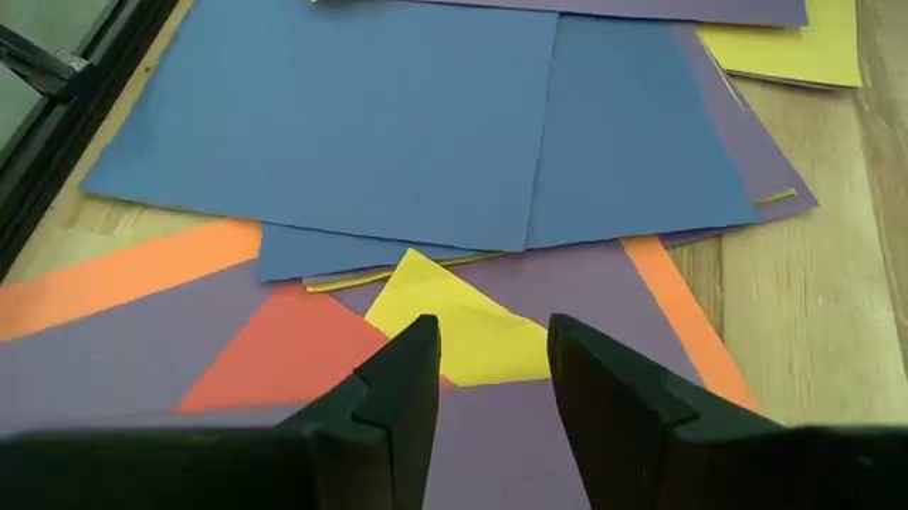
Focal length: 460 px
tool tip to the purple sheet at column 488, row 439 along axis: 5.0 cm.
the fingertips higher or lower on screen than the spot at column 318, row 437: Higher.
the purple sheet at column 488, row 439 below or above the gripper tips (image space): Below.
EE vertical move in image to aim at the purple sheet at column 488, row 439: Down.
